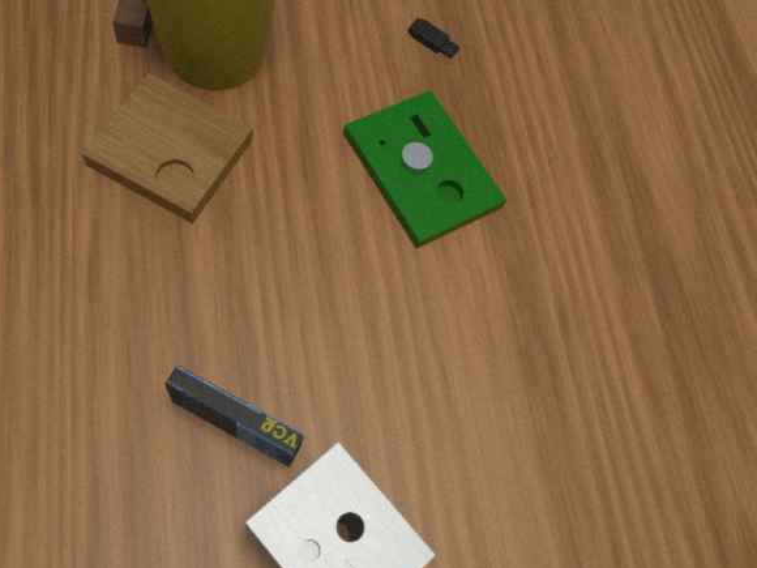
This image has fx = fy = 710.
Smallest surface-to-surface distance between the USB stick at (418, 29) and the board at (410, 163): 45 millimetres
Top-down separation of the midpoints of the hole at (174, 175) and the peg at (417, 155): 176 millimetres
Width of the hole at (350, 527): 16 millimetres
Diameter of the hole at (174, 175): 27 millimetres
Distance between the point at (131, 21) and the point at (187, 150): 116 millimetres
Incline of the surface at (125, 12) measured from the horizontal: 0°
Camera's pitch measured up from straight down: 25°
